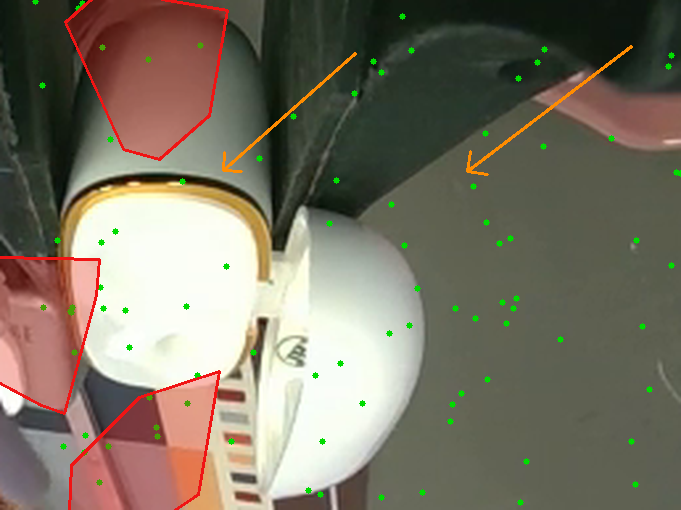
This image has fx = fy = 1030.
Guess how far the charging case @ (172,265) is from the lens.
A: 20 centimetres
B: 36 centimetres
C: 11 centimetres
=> C
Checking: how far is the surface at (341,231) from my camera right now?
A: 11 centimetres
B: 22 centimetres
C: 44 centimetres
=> A
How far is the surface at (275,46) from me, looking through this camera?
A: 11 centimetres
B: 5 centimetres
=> A
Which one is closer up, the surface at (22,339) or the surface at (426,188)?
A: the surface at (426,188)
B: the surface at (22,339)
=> B
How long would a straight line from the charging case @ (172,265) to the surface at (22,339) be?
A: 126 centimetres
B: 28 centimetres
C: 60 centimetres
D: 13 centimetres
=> D
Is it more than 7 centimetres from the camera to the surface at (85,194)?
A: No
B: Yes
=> B
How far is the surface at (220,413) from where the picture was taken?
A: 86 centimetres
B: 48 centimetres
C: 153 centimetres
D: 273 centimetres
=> B
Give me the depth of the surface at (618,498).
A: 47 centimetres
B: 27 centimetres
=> A
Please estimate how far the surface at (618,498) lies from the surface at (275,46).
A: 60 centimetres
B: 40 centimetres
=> B
